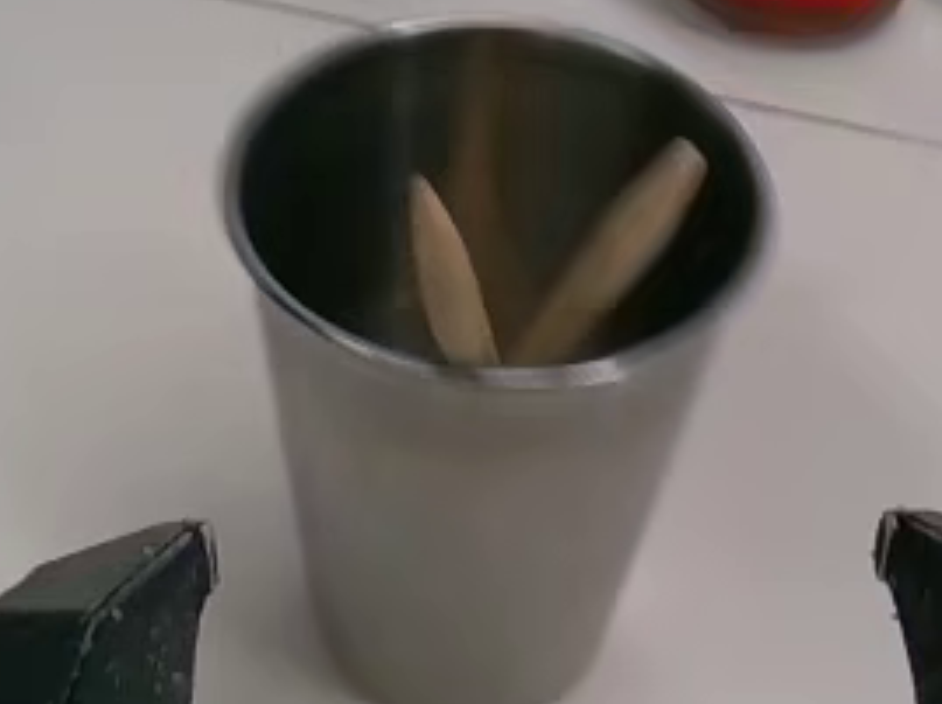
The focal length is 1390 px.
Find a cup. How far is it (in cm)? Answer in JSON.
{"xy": [471, 502], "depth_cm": 16.5}
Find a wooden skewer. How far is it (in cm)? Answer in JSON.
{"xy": [632, 232], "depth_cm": 18.0}
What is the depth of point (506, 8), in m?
0.33
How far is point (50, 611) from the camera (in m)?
0.08
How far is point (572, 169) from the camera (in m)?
0.19
